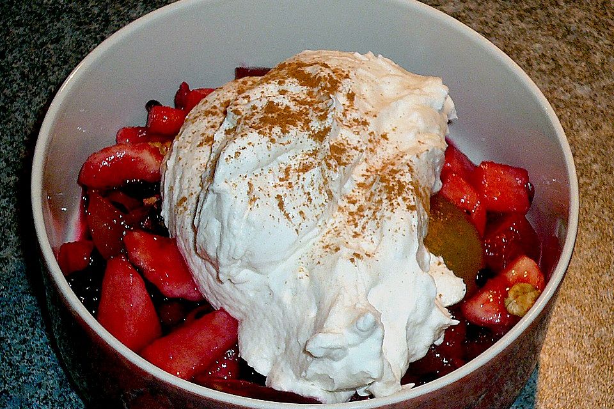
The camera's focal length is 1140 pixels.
the fruit salad actual length:
5.2 in
the cream swirl - width:
2.8 in
depth to the fruit salad:
11.6 in
